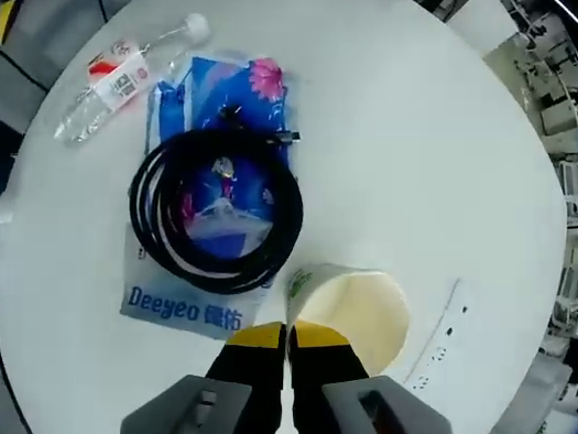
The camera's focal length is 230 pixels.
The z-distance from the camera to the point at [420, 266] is 199 mm.
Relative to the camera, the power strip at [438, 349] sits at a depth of 199 mm.
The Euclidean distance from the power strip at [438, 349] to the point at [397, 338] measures 173 mm.
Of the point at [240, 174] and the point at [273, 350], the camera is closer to the point at [273, 350].
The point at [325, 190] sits 188 mm from the camera.
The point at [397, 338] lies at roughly 107 mm from the camera.
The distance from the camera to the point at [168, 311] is 141 mm.
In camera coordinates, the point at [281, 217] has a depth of 151 mm.
